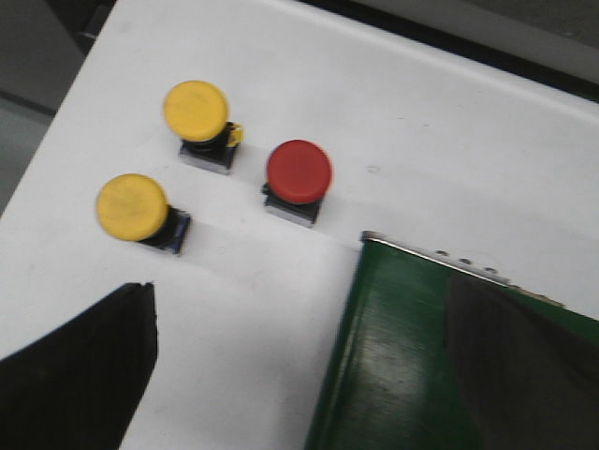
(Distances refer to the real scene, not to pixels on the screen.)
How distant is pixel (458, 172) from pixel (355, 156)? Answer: Roughly 78 millimetres
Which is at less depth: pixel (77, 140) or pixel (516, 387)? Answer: Pixel (516, 387)
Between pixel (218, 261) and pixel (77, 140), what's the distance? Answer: Roughly 136 millimetres
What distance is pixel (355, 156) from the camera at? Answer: Roughly 343 millimetres
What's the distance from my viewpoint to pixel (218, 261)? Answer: Roughly 318 millimetres
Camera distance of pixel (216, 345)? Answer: Roughly 303 millimetres
